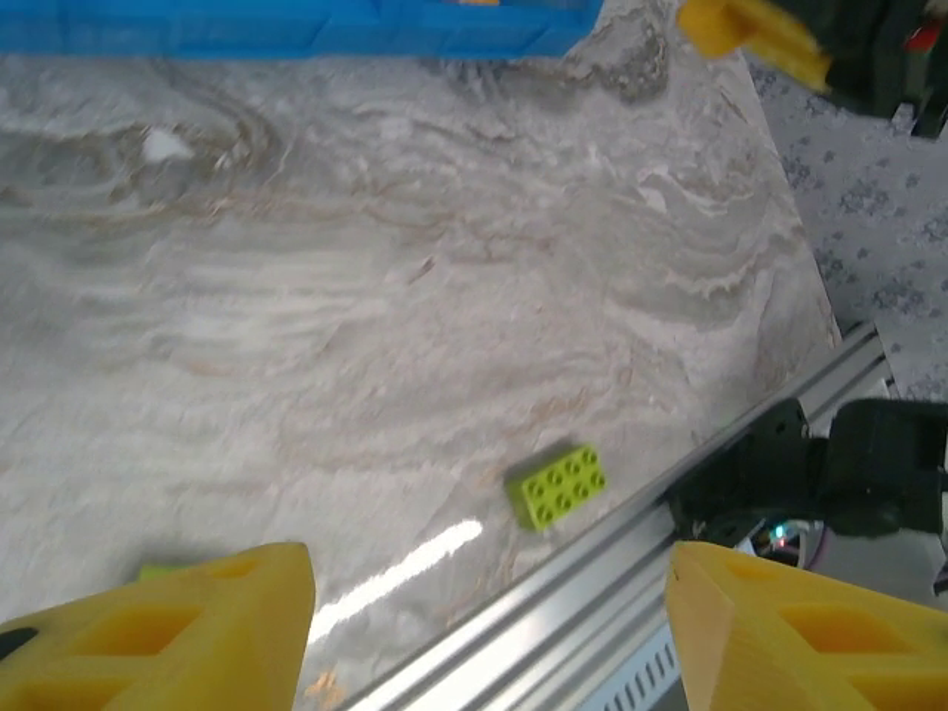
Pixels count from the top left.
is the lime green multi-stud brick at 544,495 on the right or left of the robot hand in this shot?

right

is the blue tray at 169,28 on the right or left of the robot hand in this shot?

left

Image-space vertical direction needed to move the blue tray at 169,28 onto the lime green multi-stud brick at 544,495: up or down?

down

